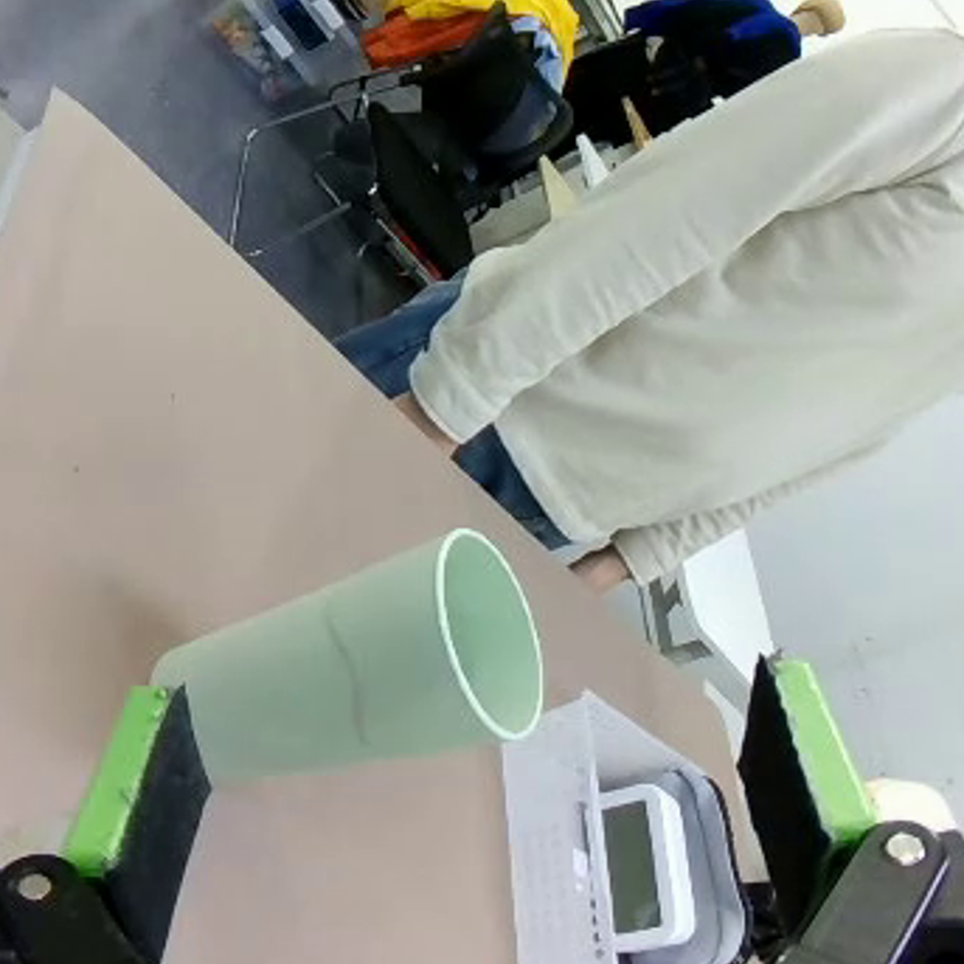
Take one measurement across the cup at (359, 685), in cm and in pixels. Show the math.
True size: about 7.5 cm
Opposite edges: (318, 589), (390, 757)
Size in pixels = sqrt((390 - 318)^2 + (757 - 589)^2) = 183 px
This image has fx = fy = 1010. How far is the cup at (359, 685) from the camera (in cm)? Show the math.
Depth = focal length * true size / size in pixels = 1010 * 7.5 / 183 = 41.4 cm
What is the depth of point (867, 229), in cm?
73.8
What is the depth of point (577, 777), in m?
0.677
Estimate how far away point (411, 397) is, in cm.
84.4
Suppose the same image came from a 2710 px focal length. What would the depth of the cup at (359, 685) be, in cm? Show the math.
Depth = focal length * true size / size in pixels = 2710 * 7.5 / 183 = 111.1 cm
